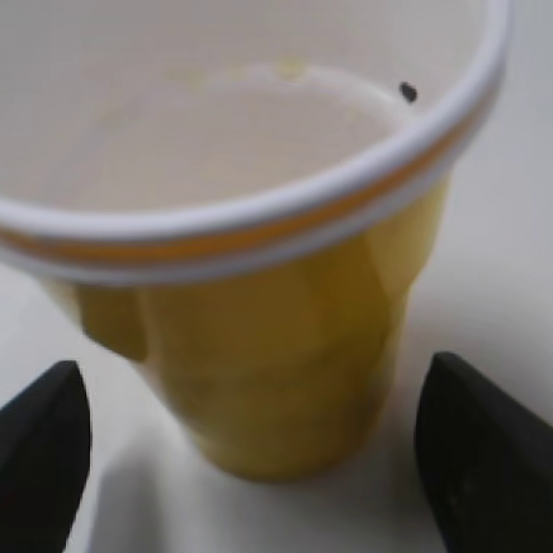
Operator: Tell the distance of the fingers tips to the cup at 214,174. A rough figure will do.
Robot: 5 cm
